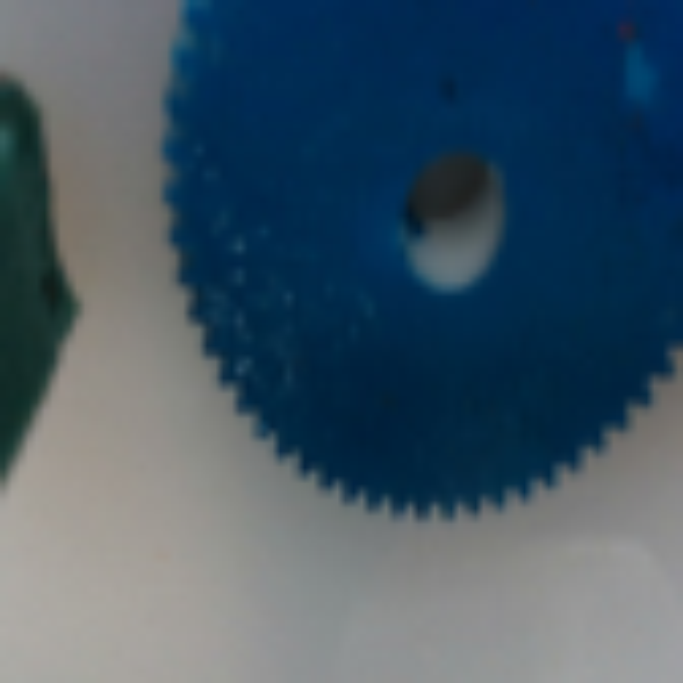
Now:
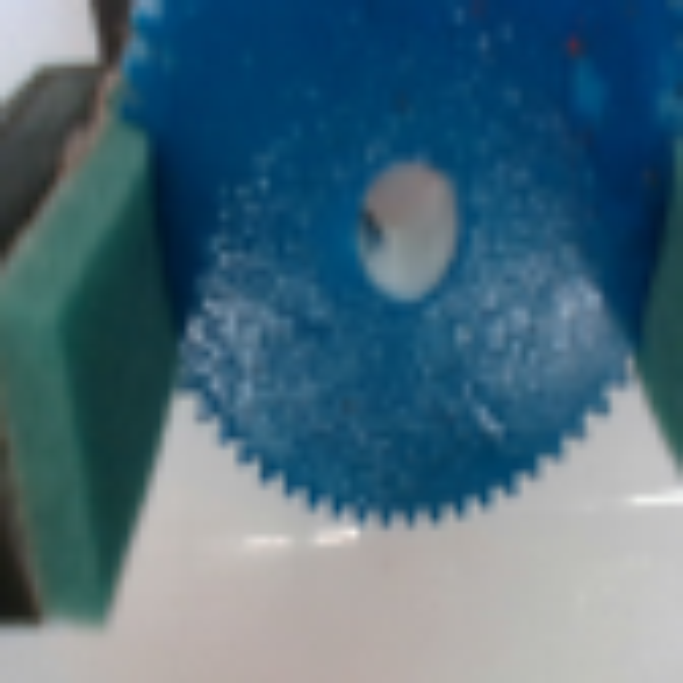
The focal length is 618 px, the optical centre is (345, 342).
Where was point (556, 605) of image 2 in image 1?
out of view
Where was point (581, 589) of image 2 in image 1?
out of view
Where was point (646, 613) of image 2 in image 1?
out of view
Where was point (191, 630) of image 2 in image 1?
out of view
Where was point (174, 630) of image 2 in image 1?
out of view
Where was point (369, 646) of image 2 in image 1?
out of view
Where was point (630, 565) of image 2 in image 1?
out of view
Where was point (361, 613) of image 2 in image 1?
out of view
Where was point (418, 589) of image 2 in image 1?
out of view
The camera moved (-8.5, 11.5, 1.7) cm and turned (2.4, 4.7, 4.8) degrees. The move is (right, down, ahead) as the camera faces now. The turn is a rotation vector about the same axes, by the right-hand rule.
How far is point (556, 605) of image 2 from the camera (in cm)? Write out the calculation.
In image 1: out of view, so can't triangulate
Depth ≈ 38.8 cm
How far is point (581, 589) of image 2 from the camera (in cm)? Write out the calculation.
In image 1: out of view, so can't triangulate
Depth ≈ 38.6 cm
